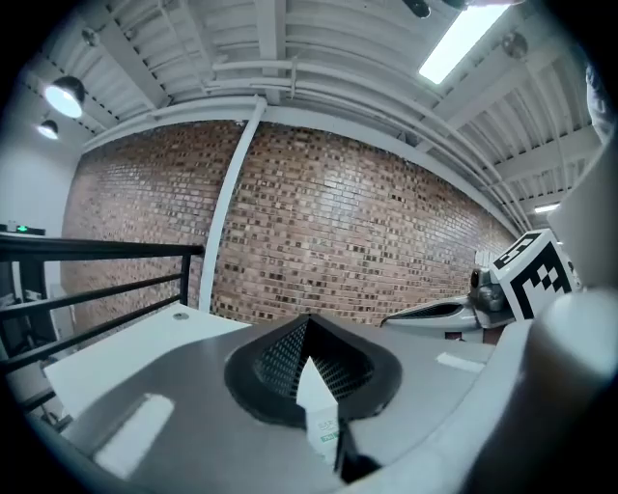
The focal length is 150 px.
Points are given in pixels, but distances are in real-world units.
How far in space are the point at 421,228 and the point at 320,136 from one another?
57.83 inches

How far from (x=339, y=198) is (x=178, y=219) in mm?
1554

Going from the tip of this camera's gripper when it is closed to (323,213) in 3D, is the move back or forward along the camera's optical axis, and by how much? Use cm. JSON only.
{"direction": "forward", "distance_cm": 116.0}

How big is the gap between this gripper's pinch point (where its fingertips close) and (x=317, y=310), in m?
1.244

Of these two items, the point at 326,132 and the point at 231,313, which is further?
the point at 326,132

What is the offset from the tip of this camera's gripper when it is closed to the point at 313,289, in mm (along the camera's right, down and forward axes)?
(22, 338, 1129)

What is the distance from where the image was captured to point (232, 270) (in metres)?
1.161

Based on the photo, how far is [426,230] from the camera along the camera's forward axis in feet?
4.573

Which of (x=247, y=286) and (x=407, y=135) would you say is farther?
(x=407, y=135)

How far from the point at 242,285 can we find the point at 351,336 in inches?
50.47

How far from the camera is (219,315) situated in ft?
3.704

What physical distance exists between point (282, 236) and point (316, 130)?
116.4 centimetres

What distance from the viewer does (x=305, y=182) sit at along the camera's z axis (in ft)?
4.136

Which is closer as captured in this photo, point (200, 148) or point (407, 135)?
point (200, 148)

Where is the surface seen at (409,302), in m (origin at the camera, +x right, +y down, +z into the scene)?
(1.082, 0.622, 1.339)

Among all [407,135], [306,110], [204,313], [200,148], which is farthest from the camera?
[407,135]

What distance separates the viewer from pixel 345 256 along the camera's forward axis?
1278 millimetres

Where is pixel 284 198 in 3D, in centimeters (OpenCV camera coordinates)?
(-22.4, -41.4, 123.6)

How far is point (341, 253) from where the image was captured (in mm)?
1276

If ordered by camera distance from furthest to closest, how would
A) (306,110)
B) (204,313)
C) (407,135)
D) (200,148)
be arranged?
1. (407,135)
2. (306,110)
3. (200,148)
4. (204,313)

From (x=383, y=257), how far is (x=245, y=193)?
1413 millimetres

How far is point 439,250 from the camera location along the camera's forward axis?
1414 mm

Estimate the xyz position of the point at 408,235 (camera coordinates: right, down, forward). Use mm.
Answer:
(1040, -98, 1360)

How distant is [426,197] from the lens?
1.413 meters

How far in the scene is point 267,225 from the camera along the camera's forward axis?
3.978ft

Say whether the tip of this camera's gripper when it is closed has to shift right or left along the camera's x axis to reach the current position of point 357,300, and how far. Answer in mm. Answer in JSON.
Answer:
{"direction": "right", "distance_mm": 438}

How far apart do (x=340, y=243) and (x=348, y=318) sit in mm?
713
